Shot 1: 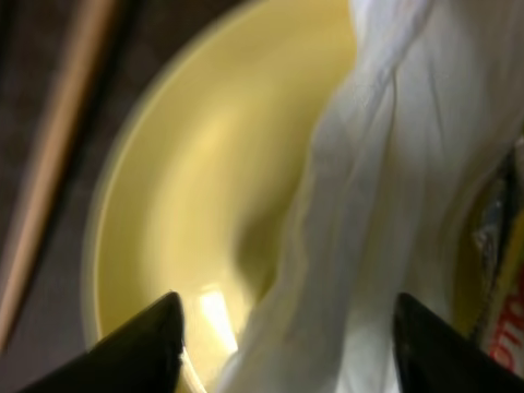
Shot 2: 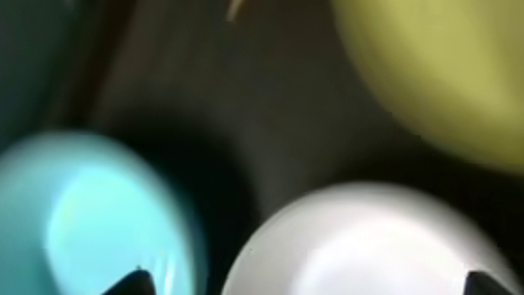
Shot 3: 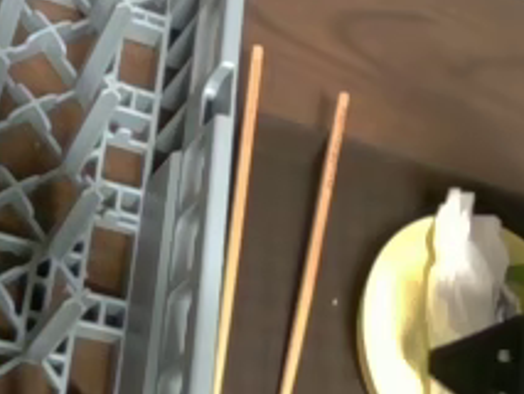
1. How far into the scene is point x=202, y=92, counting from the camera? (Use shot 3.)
408mm
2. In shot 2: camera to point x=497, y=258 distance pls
254mm
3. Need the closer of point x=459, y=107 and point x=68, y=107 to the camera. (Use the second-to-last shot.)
point x=459, y=107
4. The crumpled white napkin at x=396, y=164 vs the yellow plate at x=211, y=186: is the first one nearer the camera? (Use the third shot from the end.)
yes
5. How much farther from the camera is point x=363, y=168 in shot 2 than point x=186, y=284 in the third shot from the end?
142mm
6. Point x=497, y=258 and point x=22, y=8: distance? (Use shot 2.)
242mm
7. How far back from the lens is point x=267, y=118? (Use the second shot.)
283mm
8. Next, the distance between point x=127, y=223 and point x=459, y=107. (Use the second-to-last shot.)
172mm
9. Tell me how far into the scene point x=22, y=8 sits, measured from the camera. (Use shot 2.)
264mm
